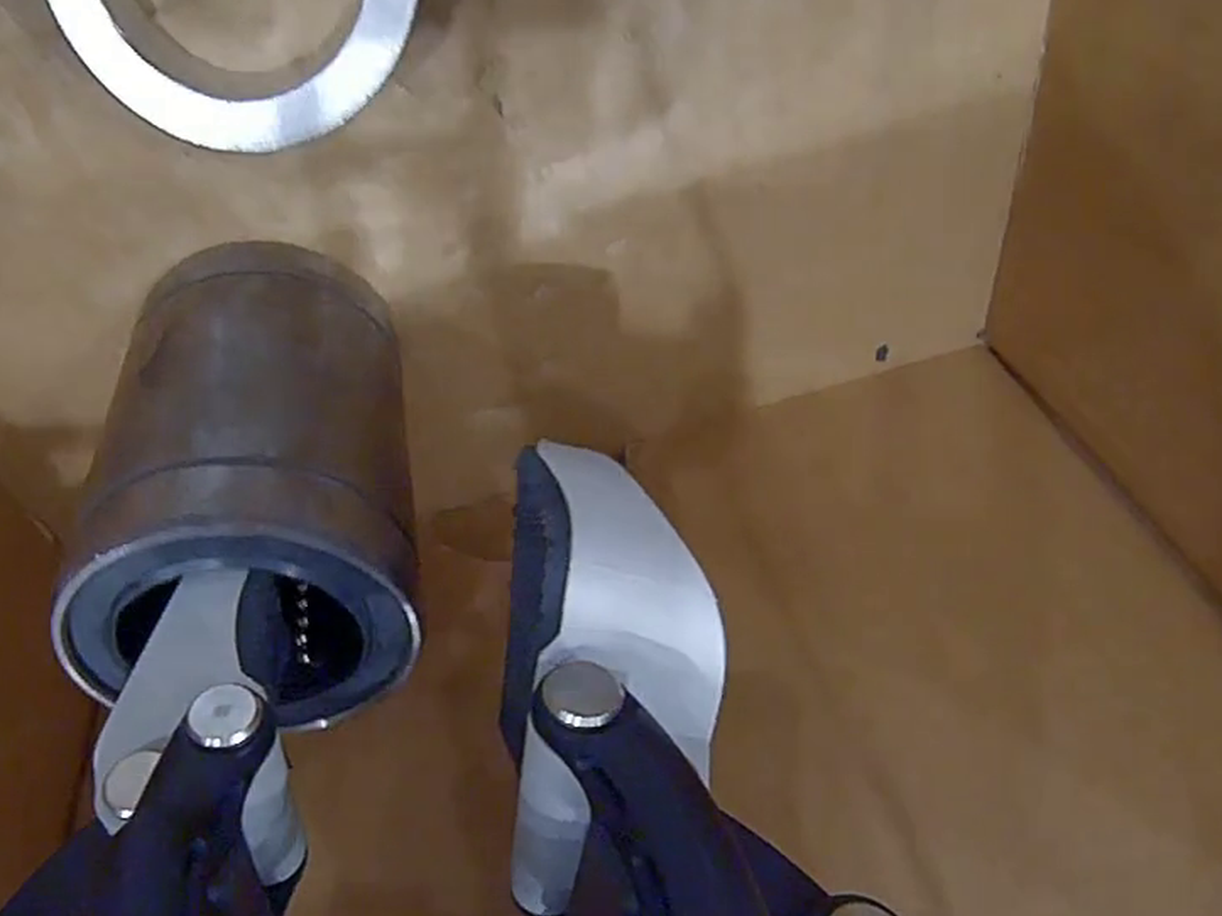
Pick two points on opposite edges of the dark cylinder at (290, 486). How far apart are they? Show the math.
Physical span ≈ 4.7 cm
Opposite edges: (95, 459), (411, 504)
Apparent span = √((411 − 95)² + (504 − 459)²) = 319 px
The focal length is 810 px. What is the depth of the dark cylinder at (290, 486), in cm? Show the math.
Distance = focal length × physical span / apparent span = 810 × 4.7 / 319 = 11.9 cm
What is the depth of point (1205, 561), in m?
0.130
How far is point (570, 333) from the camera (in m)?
0.167
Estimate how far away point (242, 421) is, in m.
0.119
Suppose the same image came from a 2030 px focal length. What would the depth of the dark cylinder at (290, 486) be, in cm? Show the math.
Distance = focal length × physical span / apparent span = 2030 × 4.7 / 319 = 29.9 cm
